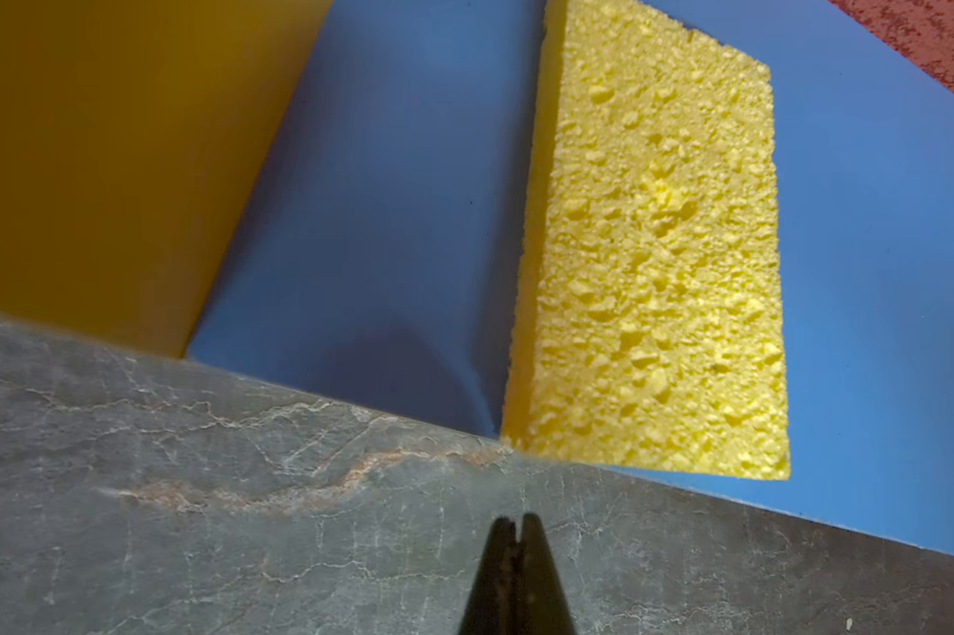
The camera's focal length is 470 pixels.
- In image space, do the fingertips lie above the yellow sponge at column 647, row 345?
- No.
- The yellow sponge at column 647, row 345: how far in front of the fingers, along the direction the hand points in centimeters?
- Something like 3.1 cm.
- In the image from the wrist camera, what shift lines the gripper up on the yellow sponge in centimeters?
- The move is 3.1 cm to the right and 2.3 cm up.
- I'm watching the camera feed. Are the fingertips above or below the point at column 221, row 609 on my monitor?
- In the picture, the fingertips are above the point at column 221, row 609.
